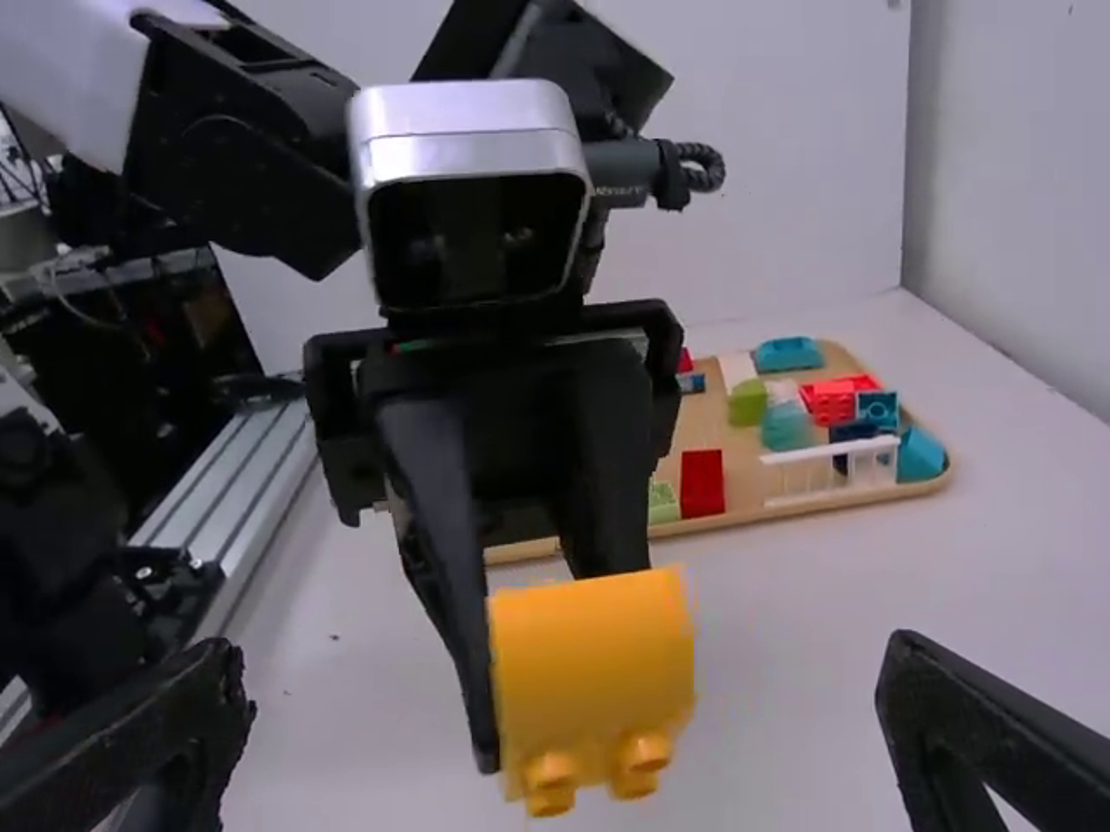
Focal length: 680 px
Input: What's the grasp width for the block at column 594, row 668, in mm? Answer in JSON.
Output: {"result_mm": 32}
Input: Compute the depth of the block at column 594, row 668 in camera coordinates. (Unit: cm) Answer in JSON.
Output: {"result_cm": 10.5}
